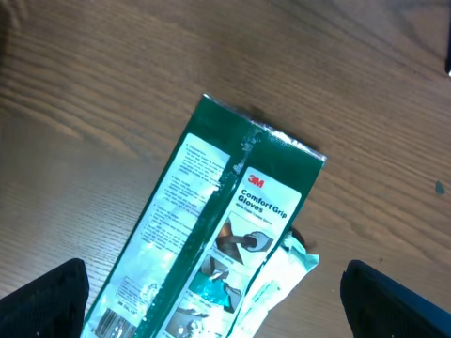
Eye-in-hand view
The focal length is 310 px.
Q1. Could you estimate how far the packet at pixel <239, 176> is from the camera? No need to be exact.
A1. 30 centimetres

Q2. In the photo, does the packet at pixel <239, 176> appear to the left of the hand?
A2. No

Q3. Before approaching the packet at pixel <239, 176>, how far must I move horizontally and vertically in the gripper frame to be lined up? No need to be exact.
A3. Right 3 centimetres, down 7 centimetres

